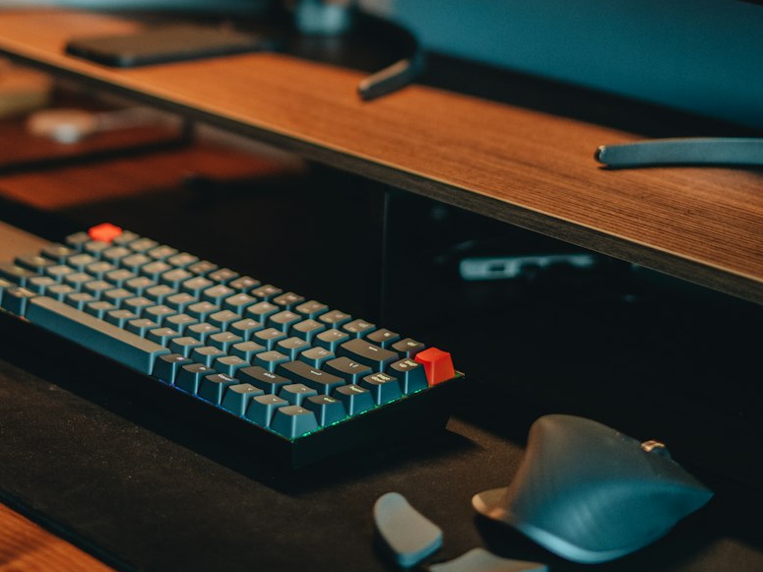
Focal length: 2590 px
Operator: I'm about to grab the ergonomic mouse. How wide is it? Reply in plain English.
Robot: 7 centimetres wide.
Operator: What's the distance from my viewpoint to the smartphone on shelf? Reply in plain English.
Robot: That's 187 centimetres.
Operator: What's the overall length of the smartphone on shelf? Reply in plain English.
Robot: 15 centimetres or so.
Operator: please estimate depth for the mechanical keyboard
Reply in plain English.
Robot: The camera is 149 centimetres from the mechanical keyboard.
